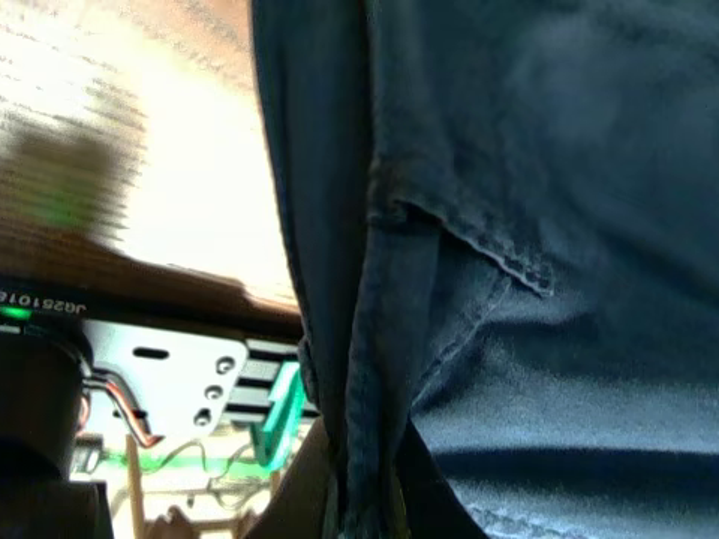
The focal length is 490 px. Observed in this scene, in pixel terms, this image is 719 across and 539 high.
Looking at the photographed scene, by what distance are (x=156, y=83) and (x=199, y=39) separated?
0.97 inches

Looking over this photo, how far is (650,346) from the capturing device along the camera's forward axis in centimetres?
19.0

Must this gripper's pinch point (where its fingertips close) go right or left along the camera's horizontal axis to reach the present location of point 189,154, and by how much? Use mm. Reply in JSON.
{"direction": "left", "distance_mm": 74}

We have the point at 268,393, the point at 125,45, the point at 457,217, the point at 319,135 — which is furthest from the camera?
the point at 268,393

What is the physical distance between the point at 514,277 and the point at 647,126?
77 millimetres

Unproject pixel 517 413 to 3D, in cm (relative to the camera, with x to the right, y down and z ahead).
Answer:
(5.8, 5.3, 17.8)

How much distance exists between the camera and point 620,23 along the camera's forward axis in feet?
0.535

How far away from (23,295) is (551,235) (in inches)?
8.75

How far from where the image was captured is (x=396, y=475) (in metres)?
0.068

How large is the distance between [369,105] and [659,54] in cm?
11.0

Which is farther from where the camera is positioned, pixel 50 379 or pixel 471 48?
pixel 50 379

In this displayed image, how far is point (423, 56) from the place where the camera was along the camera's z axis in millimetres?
150

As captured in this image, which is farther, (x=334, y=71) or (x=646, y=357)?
(x=646, y=357)

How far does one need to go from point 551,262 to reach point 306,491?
5.68 inches

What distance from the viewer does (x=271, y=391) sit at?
0.273 meters

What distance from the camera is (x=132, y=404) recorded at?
22.0 cm

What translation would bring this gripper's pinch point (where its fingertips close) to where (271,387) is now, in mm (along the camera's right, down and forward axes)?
(-48, 32, 176)

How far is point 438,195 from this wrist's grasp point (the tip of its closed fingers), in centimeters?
8.8

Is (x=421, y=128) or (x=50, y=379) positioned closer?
(x=421, y=128)

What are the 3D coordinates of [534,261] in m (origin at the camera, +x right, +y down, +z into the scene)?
(0.064, -0.003, 0.177)

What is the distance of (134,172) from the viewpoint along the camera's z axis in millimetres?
210

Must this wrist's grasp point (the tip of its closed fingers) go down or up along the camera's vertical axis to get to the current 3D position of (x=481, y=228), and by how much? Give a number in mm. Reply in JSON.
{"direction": "up", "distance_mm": 48}

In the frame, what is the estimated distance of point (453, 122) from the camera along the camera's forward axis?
0.519 ft

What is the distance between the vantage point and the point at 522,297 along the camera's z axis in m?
0.177

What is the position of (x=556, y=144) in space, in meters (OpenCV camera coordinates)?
(0.071, -0.045, 0.174)

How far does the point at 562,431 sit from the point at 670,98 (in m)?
0.131

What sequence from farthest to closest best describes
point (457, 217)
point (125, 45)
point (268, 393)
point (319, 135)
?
point (268, 393) > point (125, 45) > point (457, 217) > point (319, 135)
